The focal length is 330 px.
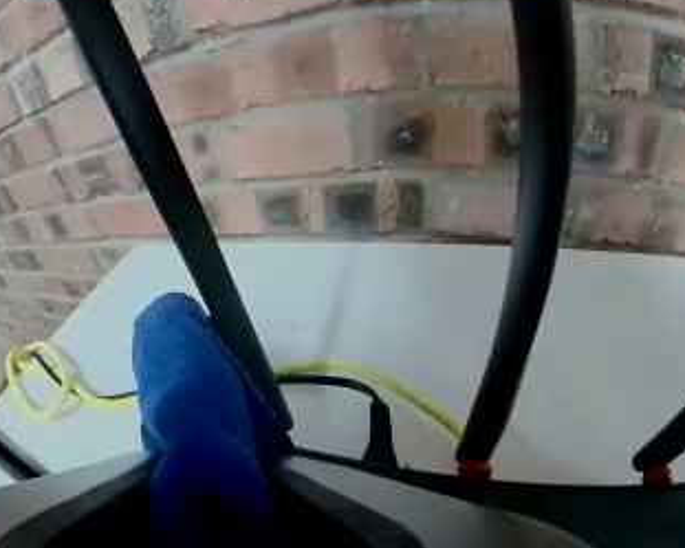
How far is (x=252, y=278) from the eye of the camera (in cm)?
28.6

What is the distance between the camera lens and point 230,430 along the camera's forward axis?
0.286ft

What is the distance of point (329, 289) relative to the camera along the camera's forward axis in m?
0.270

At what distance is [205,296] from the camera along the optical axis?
10.6cm

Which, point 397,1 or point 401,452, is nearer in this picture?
point 401,452

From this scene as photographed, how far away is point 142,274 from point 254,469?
0.291 metres

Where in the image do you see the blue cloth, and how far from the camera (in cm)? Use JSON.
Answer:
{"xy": [183, 379], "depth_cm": 8.9}

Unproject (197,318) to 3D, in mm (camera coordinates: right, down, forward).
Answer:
(-51, 16, 110)

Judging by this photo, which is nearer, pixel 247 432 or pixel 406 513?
pixel 406 513

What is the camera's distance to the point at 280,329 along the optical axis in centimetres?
23.9

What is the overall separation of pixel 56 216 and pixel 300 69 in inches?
15.42

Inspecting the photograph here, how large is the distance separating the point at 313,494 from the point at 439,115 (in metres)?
0.254

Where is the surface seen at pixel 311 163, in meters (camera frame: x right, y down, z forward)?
(-0.023, -0.094, 0.280)

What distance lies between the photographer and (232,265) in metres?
0.304

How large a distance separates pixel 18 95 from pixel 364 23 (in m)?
0.379

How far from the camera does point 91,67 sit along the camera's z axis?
54 mm

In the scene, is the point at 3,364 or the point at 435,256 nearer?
the point at 435,256

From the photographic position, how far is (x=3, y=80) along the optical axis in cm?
22.0
